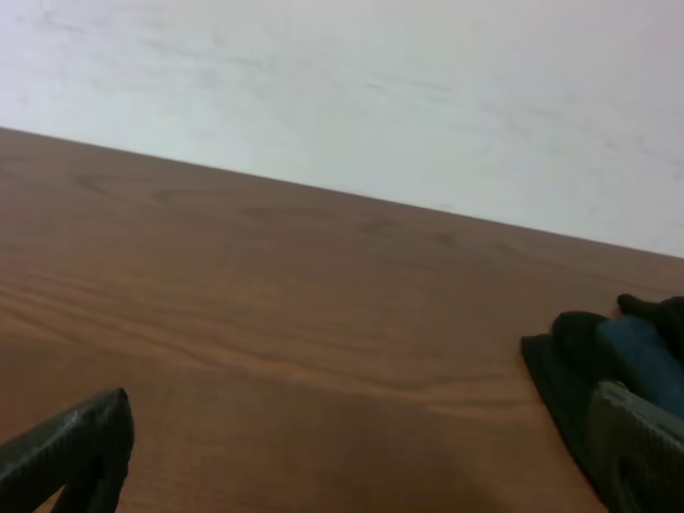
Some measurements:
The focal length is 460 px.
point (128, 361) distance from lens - 31.6 centimeters.
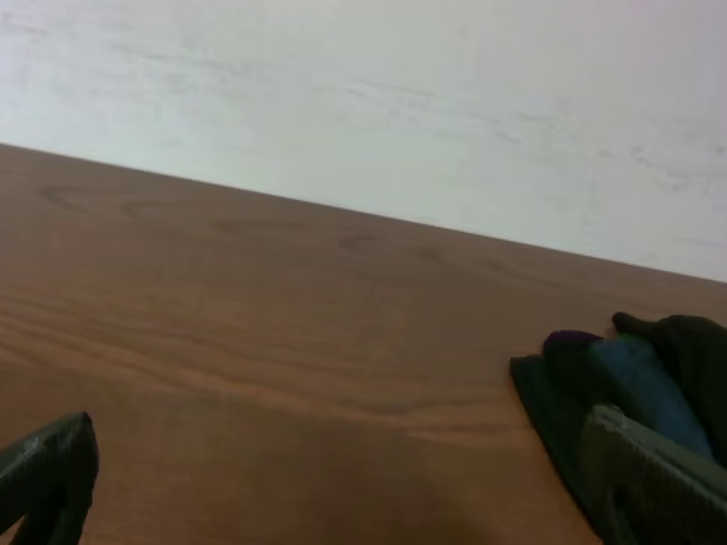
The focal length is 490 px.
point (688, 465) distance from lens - 7.1 centimeters.
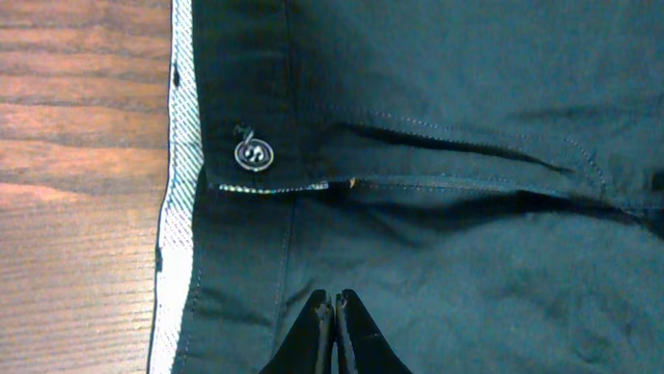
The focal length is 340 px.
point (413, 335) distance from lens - 16.2 centimeters.
